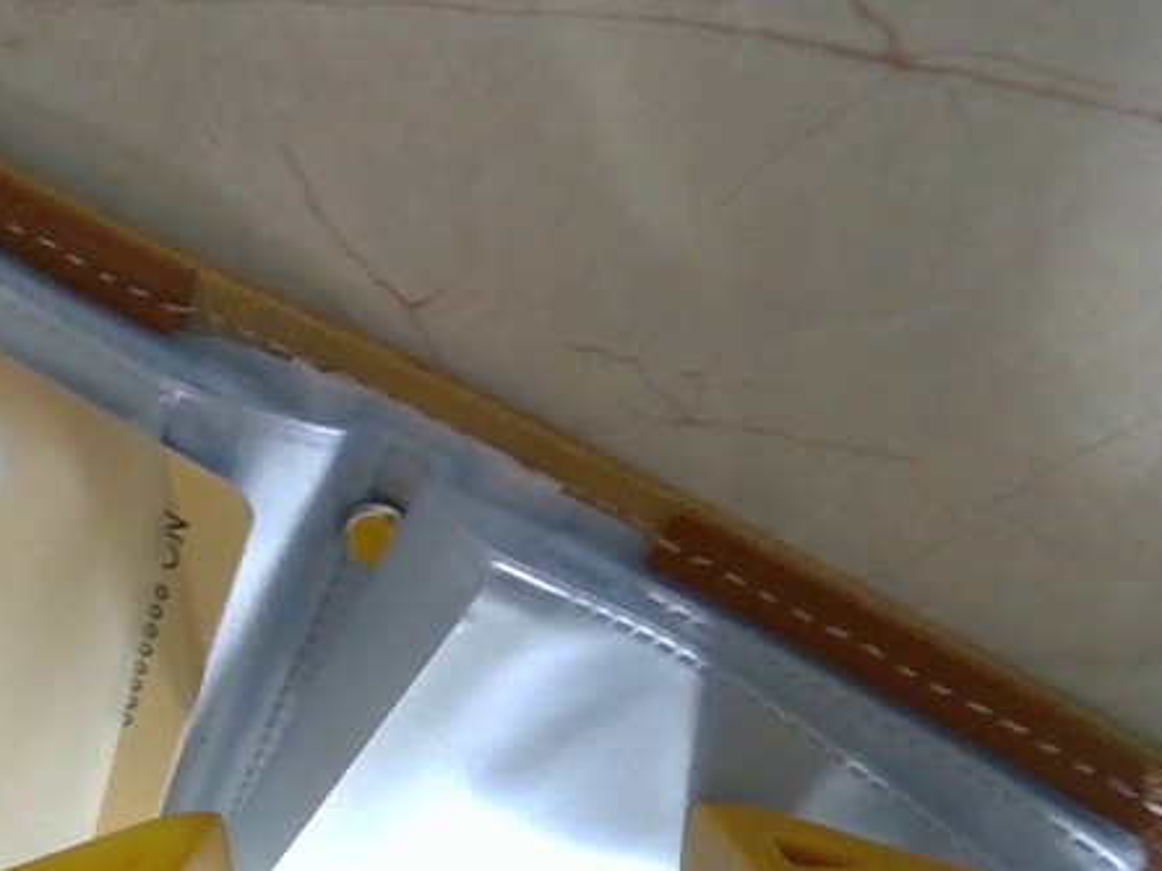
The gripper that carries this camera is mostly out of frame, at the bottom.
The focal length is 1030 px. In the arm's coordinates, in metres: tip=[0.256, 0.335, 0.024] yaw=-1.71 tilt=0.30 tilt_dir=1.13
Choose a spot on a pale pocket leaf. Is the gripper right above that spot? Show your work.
Pale pocket leaf: pixel (504, 739)
Going straight down, the gripper lands at: (456, 865)
Gap right in the picture ≈ 0.004 m
Gap up in the picture ≈ 0.015 m
Picture right, in the arm's axes = (cos(yaw), sin(yaw)) = (cos(-1.71), sin(-1.71)) = (-0.139, -0.990)
Picture up, in the arm's axes = (-sin(yaw), cos(yaw)) = (0.990, -0.139)
Move = gap right × picture right + gap up × picture up = 0.004 × (-0.139, -0.990) + 0.015 × (0.990, -0.139) = (0.014, -0.006) m
New position = tip + move = (0.256, 0.335) + (0.014, -0.006) = (0.270, 0.329) m
Length of the move = √(0.014² + (-0.006)²) = 0.015 m
Lined up (within 0.02 m)? 0.015 < 0.02, so yes
